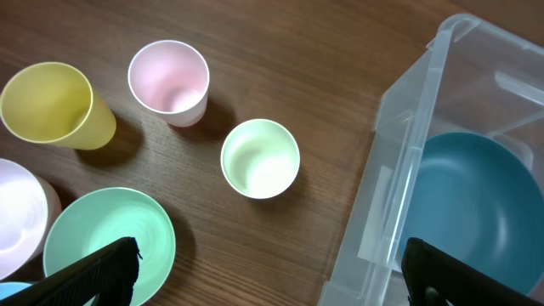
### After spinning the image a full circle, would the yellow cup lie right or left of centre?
left

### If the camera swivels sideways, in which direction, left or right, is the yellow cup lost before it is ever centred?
right

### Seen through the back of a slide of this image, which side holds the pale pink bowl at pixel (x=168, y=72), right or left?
right

